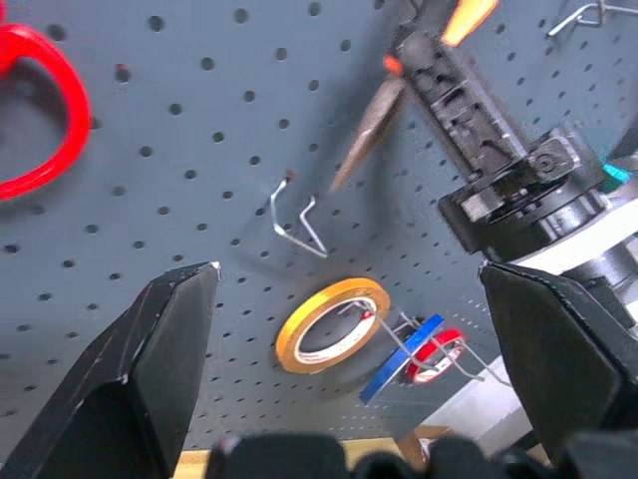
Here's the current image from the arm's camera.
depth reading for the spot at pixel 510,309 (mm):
93
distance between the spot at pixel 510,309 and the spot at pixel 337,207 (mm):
174
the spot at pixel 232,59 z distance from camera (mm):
174
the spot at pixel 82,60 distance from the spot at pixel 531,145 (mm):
170
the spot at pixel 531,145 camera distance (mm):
140
